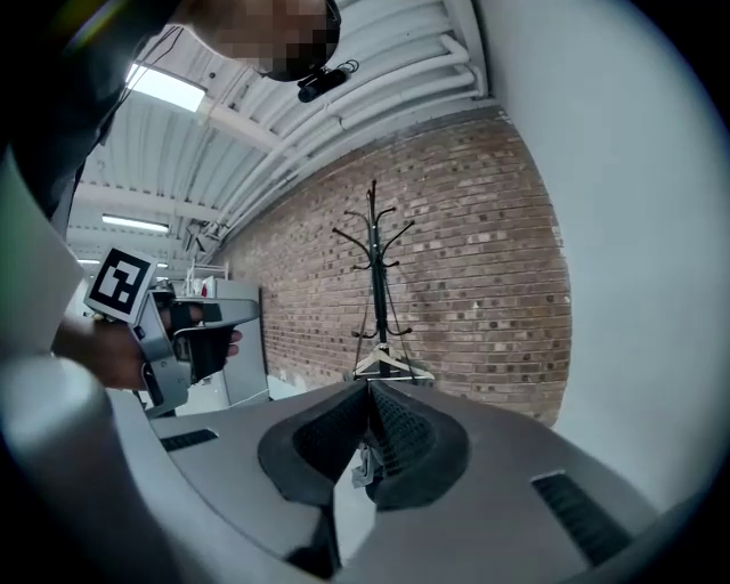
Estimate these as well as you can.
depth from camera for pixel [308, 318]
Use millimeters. 1435
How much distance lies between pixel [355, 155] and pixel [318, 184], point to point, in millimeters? 437
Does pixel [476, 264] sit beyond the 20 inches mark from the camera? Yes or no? Yes
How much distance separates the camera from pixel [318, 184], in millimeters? 1445
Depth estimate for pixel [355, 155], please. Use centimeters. 124.3
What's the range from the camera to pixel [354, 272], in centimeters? 120.5
